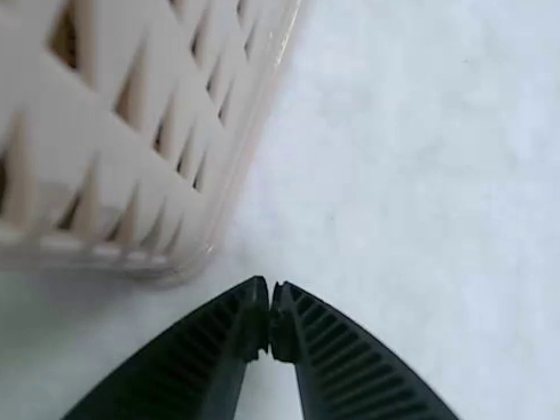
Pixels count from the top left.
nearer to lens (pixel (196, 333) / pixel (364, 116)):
pixel (196, 333)
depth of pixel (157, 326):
136 millimeters
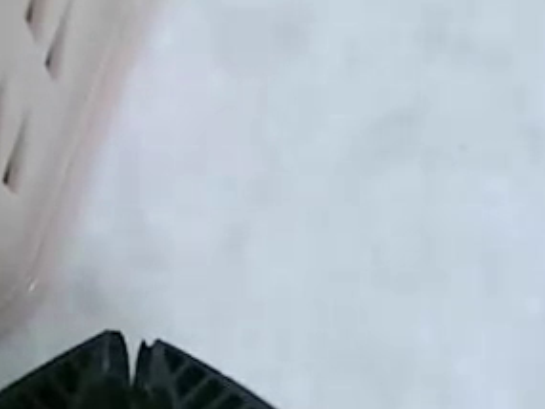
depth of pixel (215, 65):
147 millimeters
